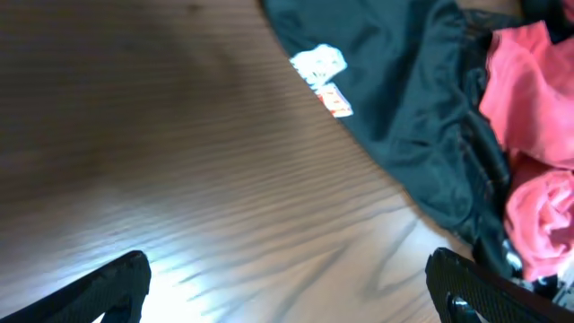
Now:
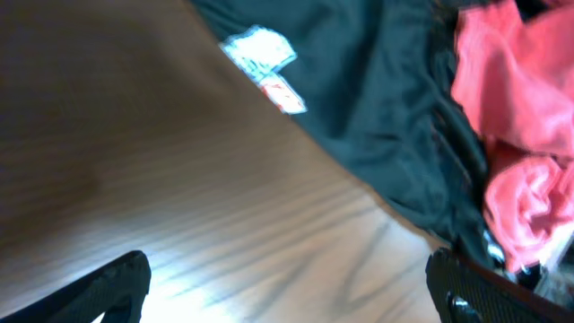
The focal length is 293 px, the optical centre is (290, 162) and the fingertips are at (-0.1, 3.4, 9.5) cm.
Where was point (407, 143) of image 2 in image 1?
[437, 150]
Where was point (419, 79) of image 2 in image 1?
[451, 92]
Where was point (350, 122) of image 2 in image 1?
[390, 127]
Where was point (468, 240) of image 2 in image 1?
[489, 245]
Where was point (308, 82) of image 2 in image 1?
[356, 90]
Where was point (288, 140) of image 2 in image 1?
[333, 140]
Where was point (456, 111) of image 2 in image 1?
[484, 124]
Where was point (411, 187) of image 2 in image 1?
[439, 190]
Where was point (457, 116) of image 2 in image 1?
[484, 128]
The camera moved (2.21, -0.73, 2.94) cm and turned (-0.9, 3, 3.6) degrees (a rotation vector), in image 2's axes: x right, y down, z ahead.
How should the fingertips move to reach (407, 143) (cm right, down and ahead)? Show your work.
Match in image 1: (437, 150)
Lens distortion: small, but the shift is too small to rely on once the turn is undone
Depth by eye: about 24.4 cm
Right of the camera: about 9.9 cm
Down from the camera: about -1.6 cm
From the fingertips = (right, down, depth) - fingertips = (9.9, -1.6, 24.4) - (-0.1, 3.4, 9.5) = (10.0, -5.0, 14.9) cm
Is that point where the fingertips would close? no
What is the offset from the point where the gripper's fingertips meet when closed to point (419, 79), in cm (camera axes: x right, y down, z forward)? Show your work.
Match in image 1: (451, 92)
Lens distortion: small
With the camera's turn undone = (451, 92) rotated by (0.9, -3, -3.6) degrees = (427, 80)
Disparity in x = 427 - 419 = 8 px, too small to triangulate
Depth by eye: about 25.9 cm
Right of the camera = (x - centre x) * depth / focal length = (419 - 290) * 25.9 / 293 = 11.4 cm
Down from the camera = (y - centre y) * depth / focal length = (79 - 162) * 25.9 / 293 = -7.3 cm
From the fingertips = (right, down, depth) - fingertips = (11.4, -7.3, 25.9) - (-0.1, 3.4, 9.5) = (11.5, -10.7, 16.4) cm
Is that point where the fingertips would close? no
